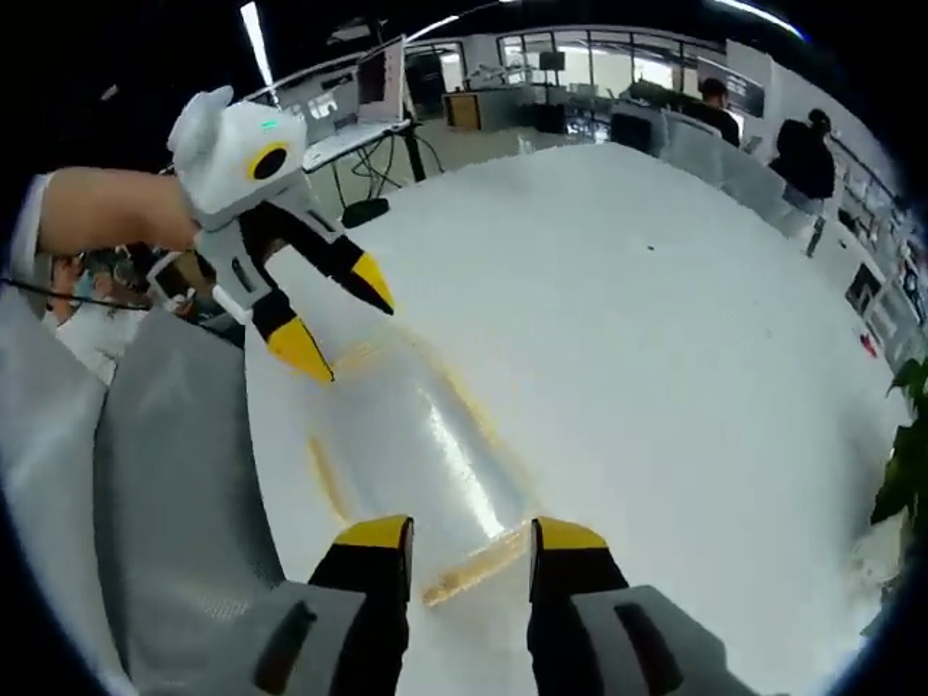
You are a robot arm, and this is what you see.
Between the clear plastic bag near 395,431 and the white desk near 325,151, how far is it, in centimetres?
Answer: 68.6
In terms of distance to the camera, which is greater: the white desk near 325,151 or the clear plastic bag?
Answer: white desk
